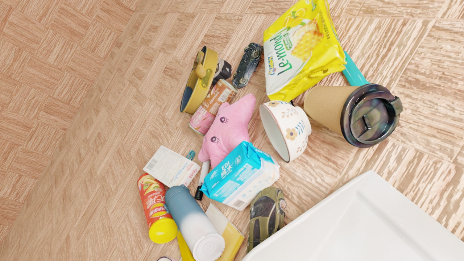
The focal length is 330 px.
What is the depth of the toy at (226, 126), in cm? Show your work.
Edge pixels: (251, 93), (211, 167)
Physical size parallel to the image plane ~ 18.4 cm
Apparent size = sqrt((251 - 211)**2 + (167 - 93)**2) = 84 px
Depth = focal length * physical size / apparent size = 330 * 18.4 / 84 = 72.3 cm
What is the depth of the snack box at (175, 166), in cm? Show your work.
Edge pixels: (153, 155), (191, 181)
Physical size parallel to the image plane ~ 11.9 cm
Apparent size = sqrt((191 - 153)**2 + (181 - 155)**2) = 46 px
Depth = focal length * physical size / apparent size = 330 * 11.9 / 46 = 85.4 cm
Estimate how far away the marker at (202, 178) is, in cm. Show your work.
Edge pixels: (206, 160), (197, 200)
Physical size parallel to the image plane ~ 9.7 cm
Apparent size = sqrt((206 - 197)**2 + (200 - 160)**2) = 41 px
Depth = focal length * physical size / apparent size = 330 * 9.7 / 41 = 78.1 cm
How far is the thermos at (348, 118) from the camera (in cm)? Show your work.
Edge pixels: (303, 109), (402, 109)
Physical size parallel to the image plane ~ 15.3 cm
Apparent size = 402 - 303 = 99 px
Depth = focal length * physical size / apparent size = 330 * 15.3 / 99 = 51.0 cm
